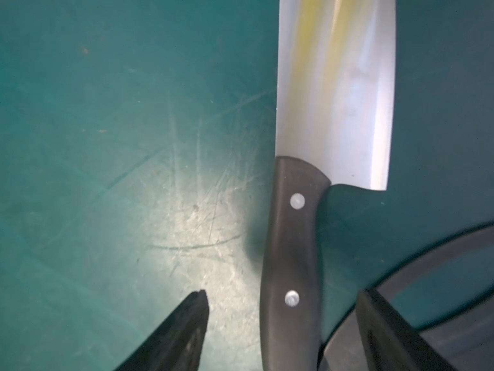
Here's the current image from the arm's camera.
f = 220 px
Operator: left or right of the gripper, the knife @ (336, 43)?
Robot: right
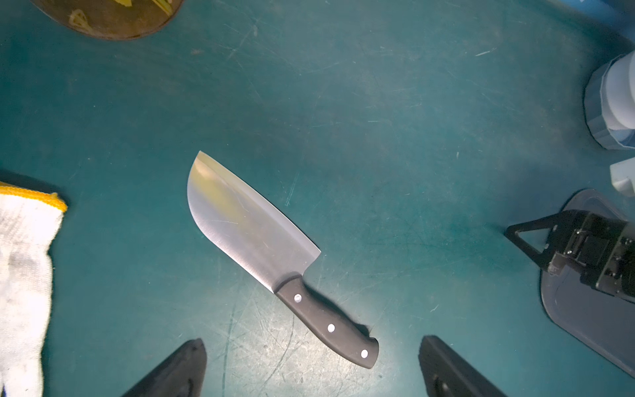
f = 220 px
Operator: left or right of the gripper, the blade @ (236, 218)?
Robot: left
